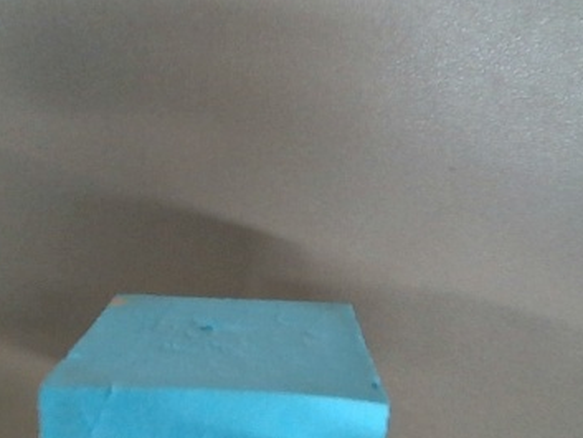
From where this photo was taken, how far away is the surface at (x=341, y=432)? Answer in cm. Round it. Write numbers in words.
Eleven centimetres
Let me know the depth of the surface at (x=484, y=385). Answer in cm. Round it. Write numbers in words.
Twenty-three centimetres
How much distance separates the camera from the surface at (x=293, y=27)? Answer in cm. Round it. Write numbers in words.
Twenty centimetres
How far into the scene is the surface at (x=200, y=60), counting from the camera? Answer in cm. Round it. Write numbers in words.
Twenty centimetres
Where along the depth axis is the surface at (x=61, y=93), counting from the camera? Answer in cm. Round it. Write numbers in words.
Twenty-one centimetres
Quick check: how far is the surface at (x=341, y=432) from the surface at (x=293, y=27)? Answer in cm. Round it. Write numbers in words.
Thirteen centimetres
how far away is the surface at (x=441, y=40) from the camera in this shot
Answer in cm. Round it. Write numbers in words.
Twenty centimetres
